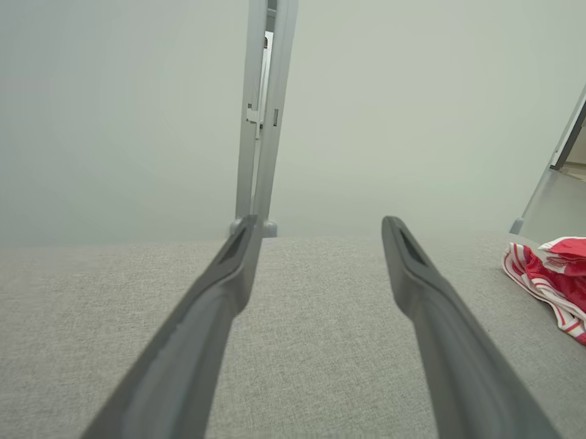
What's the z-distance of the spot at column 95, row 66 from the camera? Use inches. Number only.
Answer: 19.5
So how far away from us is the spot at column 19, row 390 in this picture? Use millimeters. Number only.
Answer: 194
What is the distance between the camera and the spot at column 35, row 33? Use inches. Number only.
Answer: 17.8
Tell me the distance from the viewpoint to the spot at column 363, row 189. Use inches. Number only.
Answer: 30.1
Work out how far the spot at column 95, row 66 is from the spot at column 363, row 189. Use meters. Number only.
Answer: 0.607
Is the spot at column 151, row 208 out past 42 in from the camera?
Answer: no
